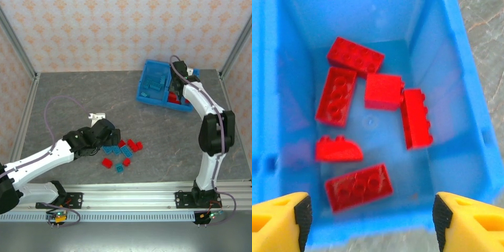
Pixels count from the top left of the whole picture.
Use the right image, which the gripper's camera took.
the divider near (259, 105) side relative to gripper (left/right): left
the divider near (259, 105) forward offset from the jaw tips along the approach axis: 5.9 cm
